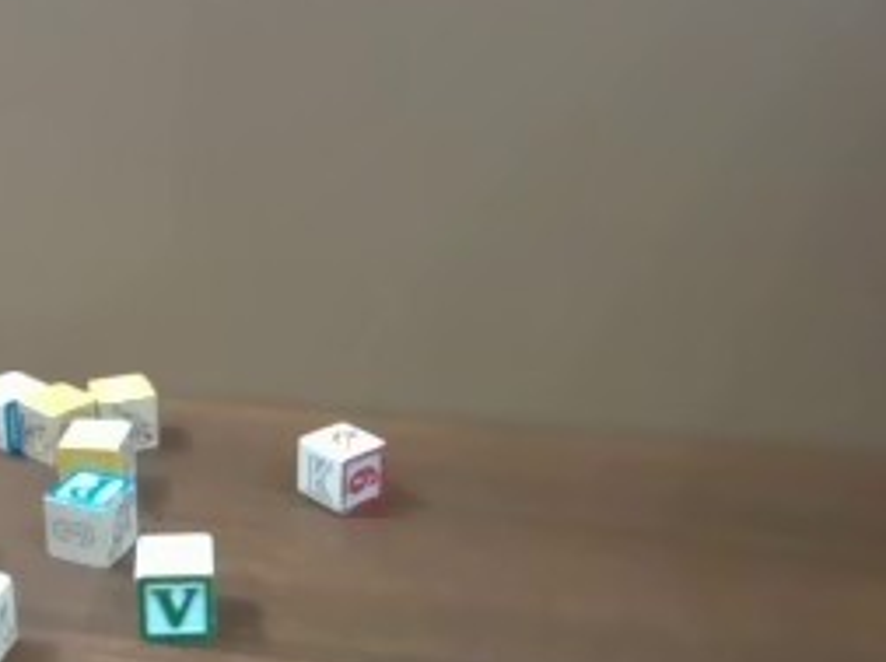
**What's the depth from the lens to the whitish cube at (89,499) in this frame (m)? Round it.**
0.48 m.

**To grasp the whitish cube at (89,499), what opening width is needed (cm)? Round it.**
4 cm or so.

